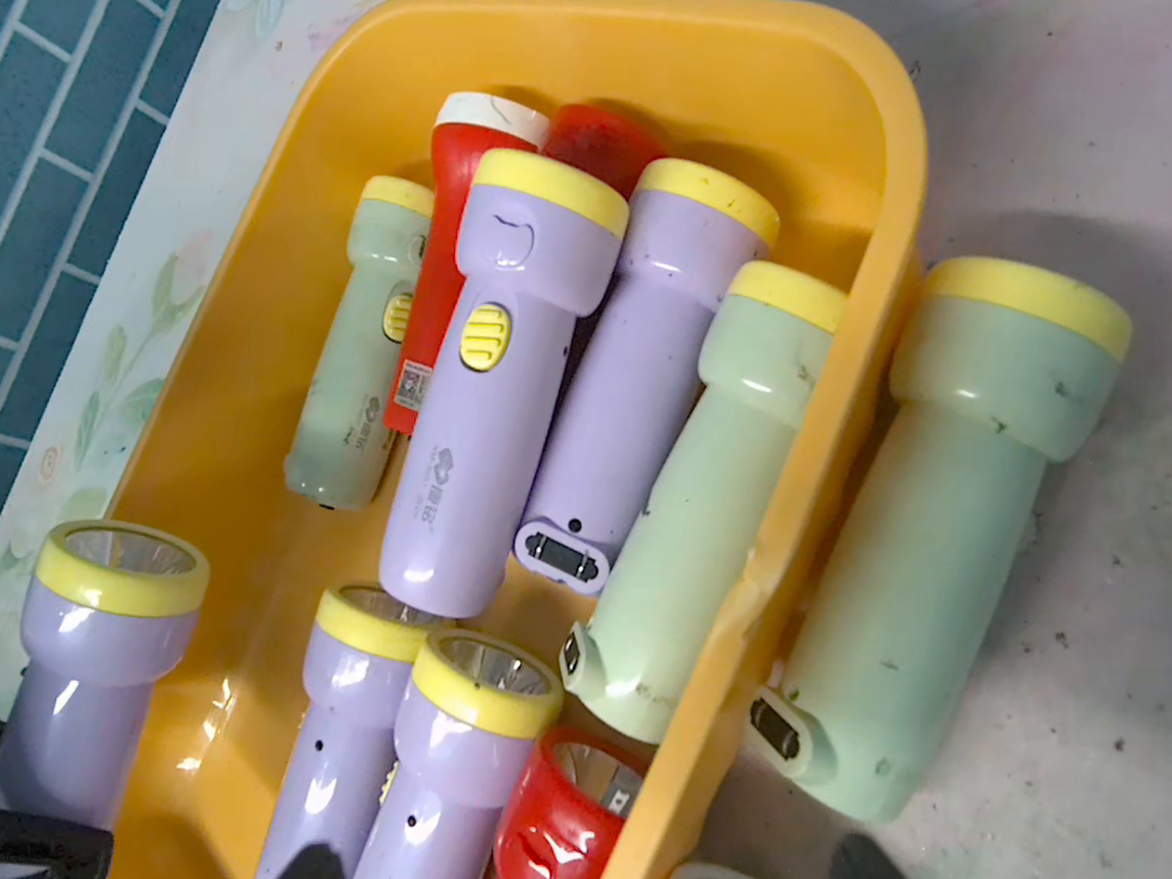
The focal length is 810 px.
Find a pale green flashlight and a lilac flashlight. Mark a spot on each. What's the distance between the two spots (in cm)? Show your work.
Pale green flashlight: pixel (943, 526), depth ≈ 17.8 cm
Lilac flashlight: pixel (102, 651), depth ≈ 23.3 cm
Offset across the image ≈ 22.1 cm
Depth offset = 23.3 - 17.8 = 5.5 cm
Total distance = sqrt(offset across the image^2 + depth offset^2) = sqrt(22.1^2 + 5.5^2) = 22.8 cm
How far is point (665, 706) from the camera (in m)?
0.20
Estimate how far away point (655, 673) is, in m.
0.20
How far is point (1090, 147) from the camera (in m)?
0.22
